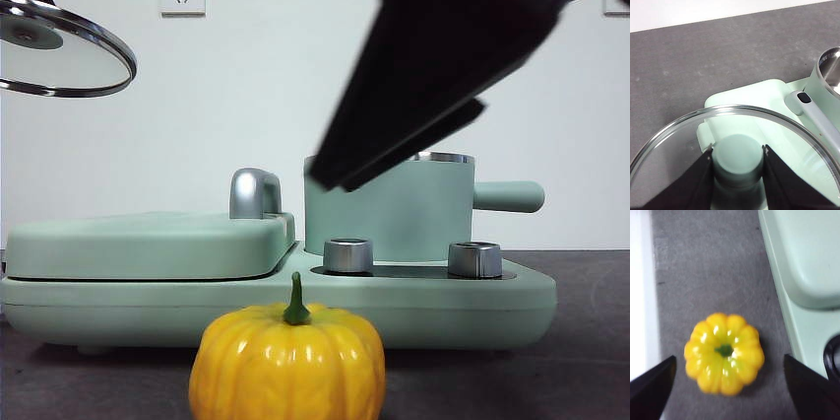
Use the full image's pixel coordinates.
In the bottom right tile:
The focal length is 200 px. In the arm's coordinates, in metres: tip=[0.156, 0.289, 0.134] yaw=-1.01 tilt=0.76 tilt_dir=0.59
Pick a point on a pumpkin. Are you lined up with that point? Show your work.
Pumpkin: pixel (724, 351)
Where the gripper would land, going straight down: (731, 372)
Gap right in the image ≈ -0.007 m
Gap up in the image ≈ 0.019 m
Image right, in the arm's axes = (cos(yaw), sin(yaw)) = (cos(-1.01), sin(-1.01)) = (0.532, -0.847)
Image up, in the arm's axes = (-sin(yaw), cos(yaw)) = (0.847, 0.532)
Move = gap right * image right + gap up * image up = -0.007 * (0.532, -0.847) + 0.019 * (0.847, 0.532) = (0.012, 0.016) m
New position = tip + move = (0.156, 0.289) + (0.012, 0.016) = (0.168, 0.305) m
Distance to move = sqrt(0.012^2 + 0.016^2) = 0.02000 m
Lined up (within 0.02 m)? 0.02000 >= 0.02, so no
